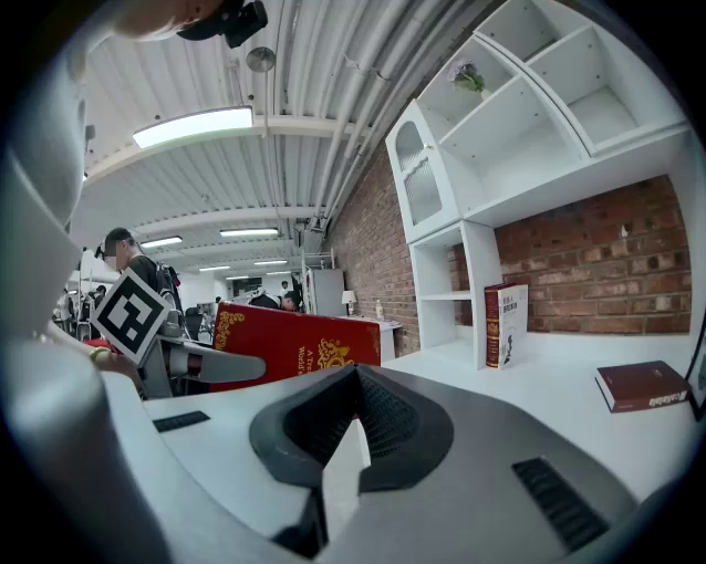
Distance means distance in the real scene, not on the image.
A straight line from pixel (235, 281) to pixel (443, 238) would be 4.72 meters long.
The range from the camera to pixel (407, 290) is 1.28 meters.
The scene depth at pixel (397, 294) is 1.42 meters.
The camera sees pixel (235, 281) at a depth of 3.85 meters.
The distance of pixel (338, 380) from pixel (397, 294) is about 1.39 meters.
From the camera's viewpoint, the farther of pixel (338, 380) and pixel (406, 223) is pixel (406, 223).
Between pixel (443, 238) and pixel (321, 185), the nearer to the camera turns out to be pixel (443, 238).
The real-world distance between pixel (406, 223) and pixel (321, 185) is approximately 1.80 meters.
